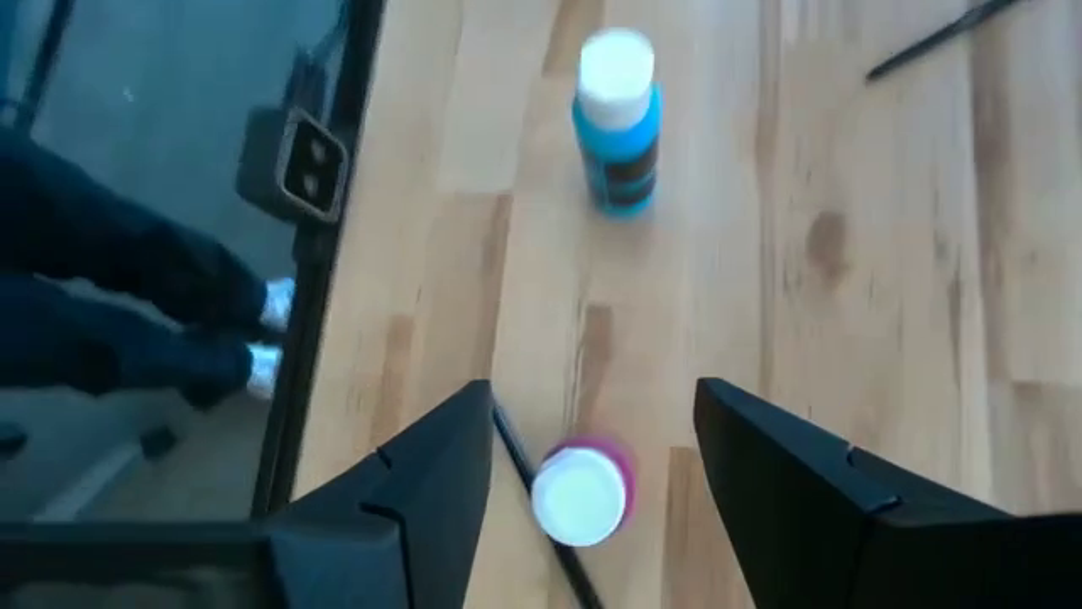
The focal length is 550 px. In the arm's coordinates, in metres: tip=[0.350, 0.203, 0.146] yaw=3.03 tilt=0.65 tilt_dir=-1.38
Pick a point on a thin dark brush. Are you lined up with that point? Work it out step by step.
Thin dark brush: pixel (518, 455)
Where the gripper would land if it went straight down: (646, 427)
Offset right in the image ≈ -0.060 m
Offset up in the image ≈ -0.014 m
Image right, in the arm's axes = (cos(yaw), sin(yaw)) = (cos(3.03), sin(3.03)) = (-0.994, 0.111)
Image up, in the arm's axes = (-sin(yaw), cos(yaw)) = (-0.111, -0.994)
Move = offset right × image right + offset up × image up = -0.060 × (-0.994, 0.111) + (-0.014) × (-0.111, -0.994) = (0.061, 0.007) m
Target = tip + move = (0.350, 0.203) + (0.061, 0.007) = (0.411, 0.210) m
Length of the move = √(0.061² + 0.007²) = 0.061 m
Lined up (within 0.02 m)? 0.061 ≥ 0.02, so no
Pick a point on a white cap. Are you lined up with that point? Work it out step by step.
White cap: pixel (582, 491)
Where the gripper would land if it went straight down: (646, 427)
Offset right in the image ≈ -0.014 m
Offset up in the image ≈ -0.022 m
Image right, in the arm's axes = (cos(yaw), sin(yaw)) = (cos(3.03), sin(3.03)) = (-0.994, 0.111)
Image up, in the arm's axes = (-sin(yaw), cos(yaw)) = (-0.111, -0.994)
Move = offset right × image right + offset up × image up = -0.014 × (-0.994, 0.111) + (-0.022) × (-0.111, -0.994) = (0.016, 0.020) m
Target = tip + move = (0.350, 0.203) + (0.016, 0.020) = (0.366, 0.223) m
Length of the move = √(0.016² + 0.020²) = 0.026 m
Lined up (within 0.02 m)? 0.026 ≥ 0.02, so no
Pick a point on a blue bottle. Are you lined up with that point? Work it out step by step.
Blue bottle: pixel (616, 124)
Where the gripper would land if it went straight down: (646, 427)
Offset right in the image ≈ -0.002 m
Offset up in the image ≈ 0.102 m
Image right, in the arm's axes = (cos(yaw), sin(yaw)) = (cos(3.03), sin(3.03)) = (-0.994, 0.111)
Image up, in the arm's axes = (-sin(yaw), cos(yaw)) = (-0.111, -0.994)
Move = offset right × image right + offset up × image up = -0.002 × (-0.994, 0.111) + 0.102 × (-0.111, -0.994) = (-0.009, -0.102) m
Target = tip + move = (0.350, 0.203) + (-0.009, -0.102) = (0.341, 0.101) m
Length of the move = √((-0.009)² + (-0.102)²) = 0.102 m
Lined up (within 0.02 m)? 0.102 ≥ 0.02, so no
